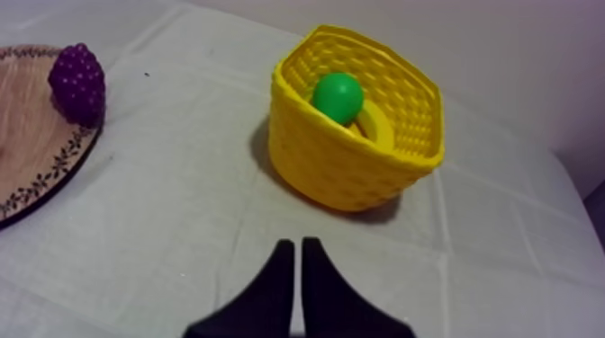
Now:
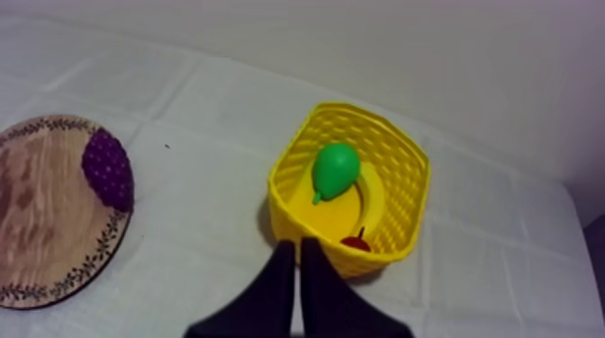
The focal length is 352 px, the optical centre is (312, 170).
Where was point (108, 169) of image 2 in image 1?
[79, 76]
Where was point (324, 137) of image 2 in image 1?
[322, 68]
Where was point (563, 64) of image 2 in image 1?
[551, 24]
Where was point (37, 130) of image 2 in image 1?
[3, 58]
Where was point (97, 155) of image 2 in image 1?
[69, 62]
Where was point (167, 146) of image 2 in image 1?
[146, 74]
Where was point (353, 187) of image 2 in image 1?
[354, 125]
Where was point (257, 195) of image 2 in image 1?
[250, 124]
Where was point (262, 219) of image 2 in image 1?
[256, 147]
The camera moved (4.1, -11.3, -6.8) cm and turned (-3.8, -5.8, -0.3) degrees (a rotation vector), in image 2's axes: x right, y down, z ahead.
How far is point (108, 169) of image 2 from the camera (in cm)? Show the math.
In image 1: (79, 76)
Lens distortion: too large to triangulate
Depth ≈ 36.3 cm
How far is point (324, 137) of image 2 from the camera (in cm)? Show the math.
In image 1: (322, 68)
Lens distortion: small
Corrected for the turn = (322, 68) rotated by (3.8, 5.8, 0.3) degrees = (359, 41)
Shift in y = 41 - 137 = -96 px
Pixels from centre = 41 - 170 = -129 px
Depth = (focal length × move down - pixels from centre × move ahead) / shift = (352 × (-11.3) - (-129) × (-6.8)) / (-96) = (-3977.6 - 877.2) / (-96) = -4854.8 / (-96) = 50.6 cm
